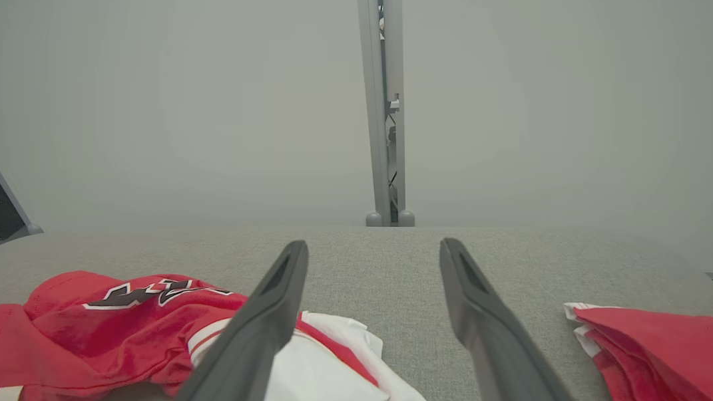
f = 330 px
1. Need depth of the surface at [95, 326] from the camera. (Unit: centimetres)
25.3
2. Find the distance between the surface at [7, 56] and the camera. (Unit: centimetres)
72.3
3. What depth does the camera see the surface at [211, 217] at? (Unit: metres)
0.837
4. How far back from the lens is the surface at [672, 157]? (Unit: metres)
0.615
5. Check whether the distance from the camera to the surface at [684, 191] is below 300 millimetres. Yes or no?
no
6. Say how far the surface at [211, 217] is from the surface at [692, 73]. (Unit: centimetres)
103.4
